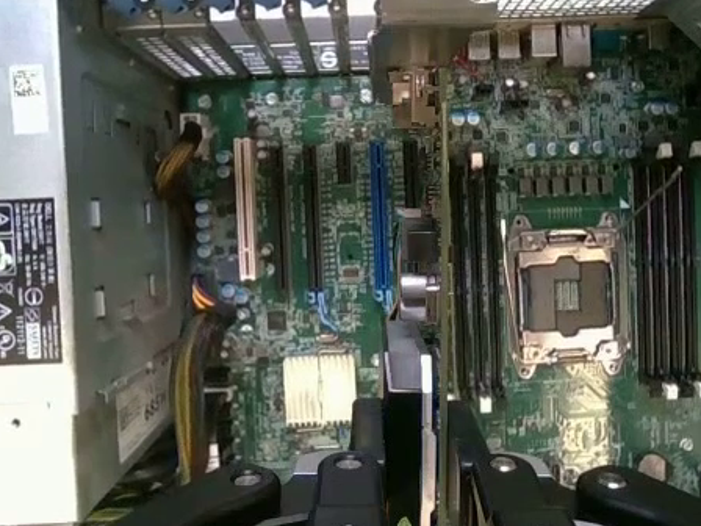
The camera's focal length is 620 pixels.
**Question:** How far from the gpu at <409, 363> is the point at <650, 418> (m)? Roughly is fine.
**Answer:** 0.31

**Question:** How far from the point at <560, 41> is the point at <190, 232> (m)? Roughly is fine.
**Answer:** 0.25

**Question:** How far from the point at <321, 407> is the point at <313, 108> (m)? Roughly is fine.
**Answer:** 0.18

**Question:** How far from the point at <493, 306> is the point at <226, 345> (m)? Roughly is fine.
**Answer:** 0.17

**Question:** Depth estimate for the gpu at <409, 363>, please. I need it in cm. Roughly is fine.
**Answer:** 15

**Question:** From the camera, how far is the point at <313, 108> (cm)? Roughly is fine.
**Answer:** 38

